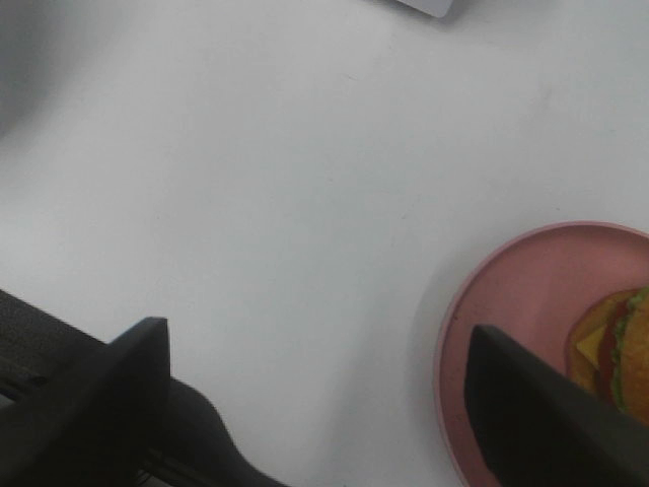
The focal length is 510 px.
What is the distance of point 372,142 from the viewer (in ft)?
1.205

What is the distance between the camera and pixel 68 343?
0.320m

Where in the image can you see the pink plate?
[507,325]

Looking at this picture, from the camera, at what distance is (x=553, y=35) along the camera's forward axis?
0.401 m

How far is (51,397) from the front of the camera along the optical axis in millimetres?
79

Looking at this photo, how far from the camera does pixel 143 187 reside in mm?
353

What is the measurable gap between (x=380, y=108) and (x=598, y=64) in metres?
0.175

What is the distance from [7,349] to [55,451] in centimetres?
29.7

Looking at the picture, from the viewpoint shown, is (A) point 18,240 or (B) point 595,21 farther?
(B) point 595,21

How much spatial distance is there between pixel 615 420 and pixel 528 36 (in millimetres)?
384

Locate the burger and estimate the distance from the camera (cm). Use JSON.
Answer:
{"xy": [624, 350], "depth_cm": 27.1}

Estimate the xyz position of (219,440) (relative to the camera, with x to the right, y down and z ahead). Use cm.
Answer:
(-6.3, 13.0, 30.7)

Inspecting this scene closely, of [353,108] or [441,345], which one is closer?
[441,345]

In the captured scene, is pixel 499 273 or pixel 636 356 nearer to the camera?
pixel 636 356

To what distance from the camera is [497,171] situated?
1.198 feet

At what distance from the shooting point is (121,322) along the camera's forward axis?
328 mm

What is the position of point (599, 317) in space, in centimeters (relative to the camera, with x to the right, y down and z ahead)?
(16.6, 5.6, 30.9)

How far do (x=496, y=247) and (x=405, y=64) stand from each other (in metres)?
0.154

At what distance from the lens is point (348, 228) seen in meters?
0.348
